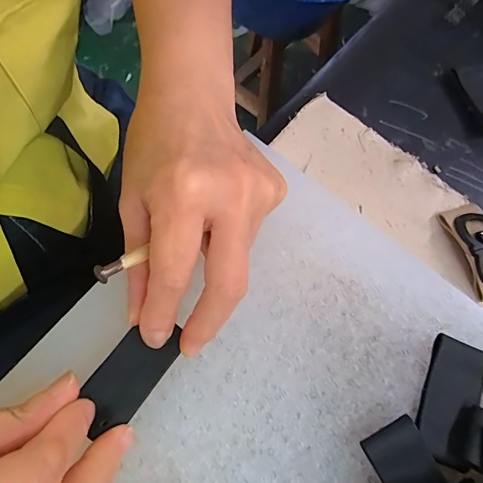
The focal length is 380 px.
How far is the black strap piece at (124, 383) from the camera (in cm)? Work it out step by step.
Opposite edges: (177, 325), (90, 440)
Actual size ~ 6.7 cm
Apparent size = sqrt((177 - 90)**2 + (440 - 325)**2) = 144 px
Distance from the camera = focal length * actual size / apparent size = 380 * 6.7 / 144 = 17.7 cm
